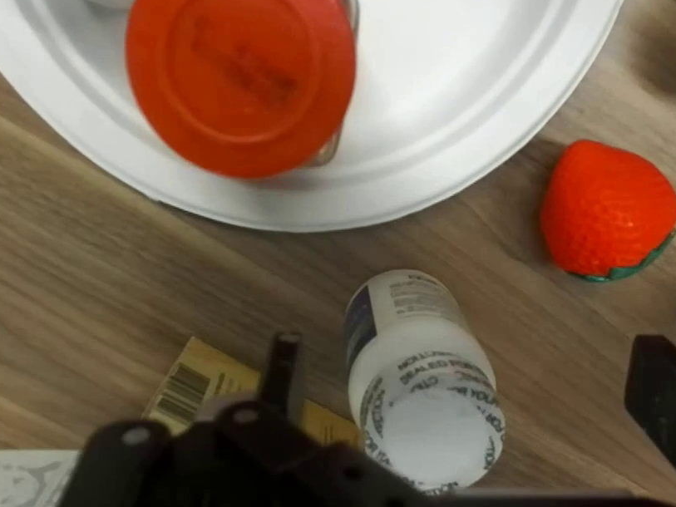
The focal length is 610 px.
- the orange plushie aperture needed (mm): 44
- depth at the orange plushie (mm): 195
